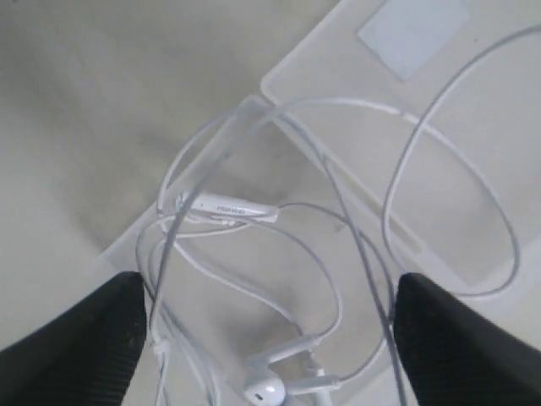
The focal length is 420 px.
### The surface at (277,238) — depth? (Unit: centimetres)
The depth is 16.3 centimetres.

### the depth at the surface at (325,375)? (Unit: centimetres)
15.7 centimetres, roughly.

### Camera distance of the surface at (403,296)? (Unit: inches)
Roughly 4.5 inches from the viewpoint.

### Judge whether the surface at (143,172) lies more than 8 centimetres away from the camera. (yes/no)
Yes

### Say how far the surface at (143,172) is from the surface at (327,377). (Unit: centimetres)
Around 10.7 centimetres.

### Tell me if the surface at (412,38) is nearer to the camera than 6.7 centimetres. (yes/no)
No

